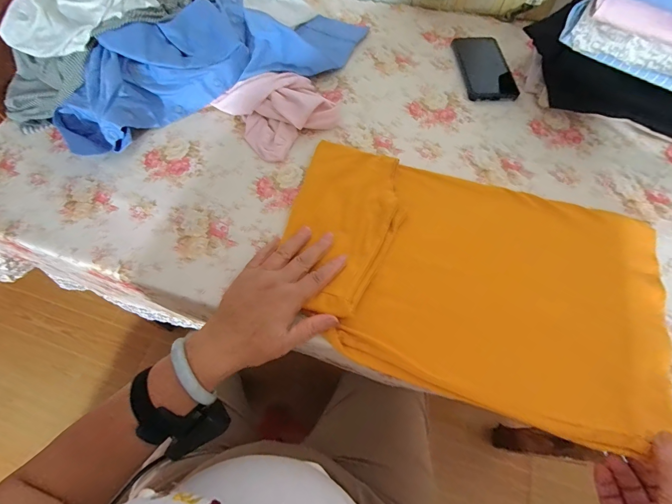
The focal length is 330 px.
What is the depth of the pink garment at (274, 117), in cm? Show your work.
Edge pixels: (223, 93), (284, 159)
Real size ≈ 14.2 cm
Apparent size = sqrt((284 - 223)^2 + (159 - 93)^2) = 90 px
Depth = focal length * real size / apparent size = 330 * 14.2 / 90 = 52.1 cm
